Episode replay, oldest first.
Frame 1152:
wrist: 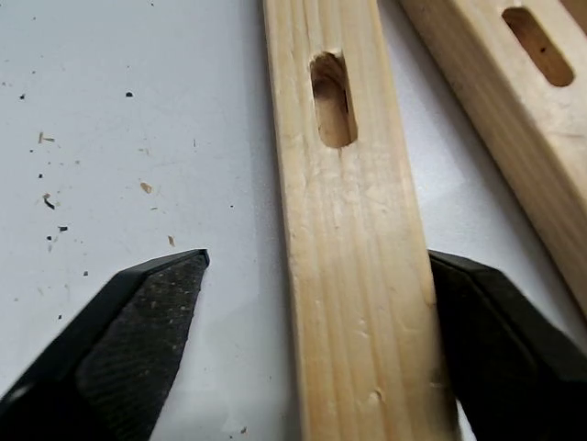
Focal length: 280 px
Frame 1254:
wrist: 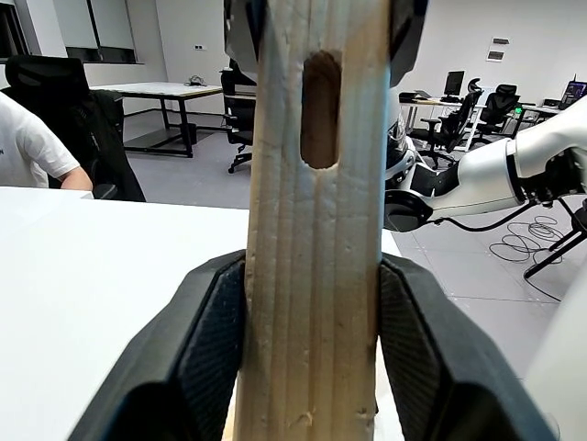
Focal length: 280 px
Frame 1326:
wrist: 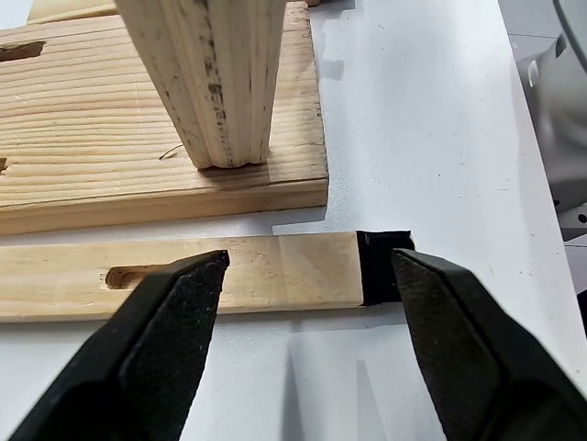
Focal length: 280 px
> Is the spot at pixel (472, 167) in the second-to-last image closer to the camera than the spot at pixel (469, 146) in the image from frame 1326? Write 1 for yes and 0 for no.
0
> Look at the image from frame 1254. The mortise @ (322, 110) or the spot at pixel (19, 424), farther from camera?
The spot at pixel (19, 424).
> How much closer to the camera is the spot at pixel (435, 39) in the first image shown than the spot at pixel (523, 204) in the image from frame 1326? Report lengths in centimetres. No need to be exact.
5 centimeters.
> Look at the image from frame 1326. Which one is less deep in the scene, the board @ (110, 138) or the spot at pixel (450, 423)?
The spot at pixel (450, 423).
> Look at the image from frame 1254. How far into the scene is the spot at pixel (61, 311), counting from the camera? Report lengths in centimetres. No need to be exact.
40 centimeters.
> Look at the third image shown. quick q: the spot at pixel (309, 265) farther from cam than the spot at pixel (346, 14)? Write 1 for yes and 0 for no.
0
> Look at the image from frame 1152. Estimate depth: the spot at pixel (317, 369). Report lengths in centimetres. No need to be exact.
7 centimeters.
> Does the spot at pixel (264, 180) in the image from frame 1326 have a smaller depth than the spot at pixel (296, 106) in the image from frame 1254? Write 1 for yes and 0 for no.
0
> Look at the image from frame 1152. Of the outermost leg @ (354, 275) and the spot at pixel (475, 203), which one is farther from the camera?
The spot at pixel (475, 203).
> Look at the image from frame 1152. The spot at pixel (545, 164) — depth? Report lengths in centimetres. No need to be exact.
9 centimeters.
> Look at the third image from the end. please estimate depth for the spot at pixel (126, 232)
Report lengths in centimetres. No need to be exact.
11 centimeters.
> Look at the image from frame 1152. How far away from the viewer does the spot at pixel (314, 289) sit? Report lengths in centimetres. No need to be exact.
7 centimeters.
